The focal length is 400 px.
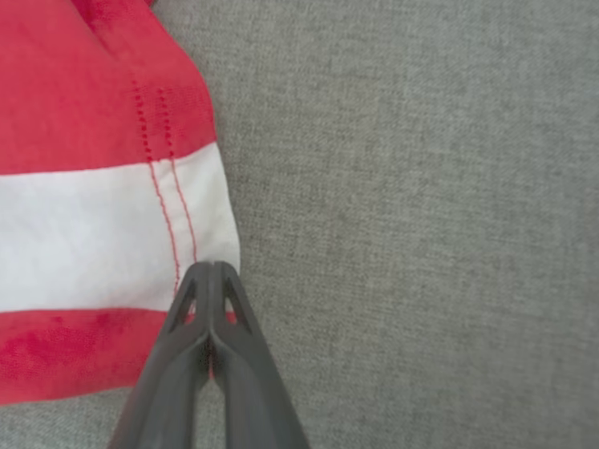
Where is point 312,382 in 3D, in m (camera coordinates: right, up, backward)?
(0.003, -0.040, -0.100)

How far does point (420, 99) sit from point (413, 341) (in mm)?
62

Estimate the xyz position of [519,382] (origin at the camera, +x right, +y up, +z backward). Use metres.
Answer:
(0.052, -0.038, -0.103)

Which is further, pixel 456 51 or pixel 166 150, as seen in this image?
pixel 456 51

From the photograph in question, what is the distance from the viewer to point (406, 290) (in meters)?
0.104

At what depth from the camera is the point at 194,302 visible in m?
0.081

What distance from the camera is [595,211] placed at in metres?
0.109

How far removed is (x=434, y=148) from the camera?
109mm

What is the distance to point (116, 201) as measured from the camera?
9.1cm

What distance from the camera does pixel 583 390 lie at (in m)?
0.104

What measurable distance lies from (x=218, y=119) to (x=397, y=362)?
78 millimetres

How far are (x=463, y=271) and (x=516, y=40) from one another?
0.208 ft

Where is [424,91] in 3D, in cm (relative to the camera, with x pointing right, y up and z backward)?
(3.2, 3.5, -11.2)

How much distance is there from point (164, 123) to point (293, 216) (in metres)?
0.040

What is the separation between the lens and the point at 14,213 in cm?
8.8

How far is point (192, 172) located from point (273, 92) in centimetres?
3.3

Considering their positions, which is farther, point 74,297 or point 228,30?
point 228,30

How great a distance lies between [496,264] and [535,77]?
5.0 cm

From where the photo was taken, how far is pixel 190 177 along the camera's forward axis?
0.097 meters

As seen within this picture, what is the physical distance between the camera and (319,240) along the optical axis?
104mm
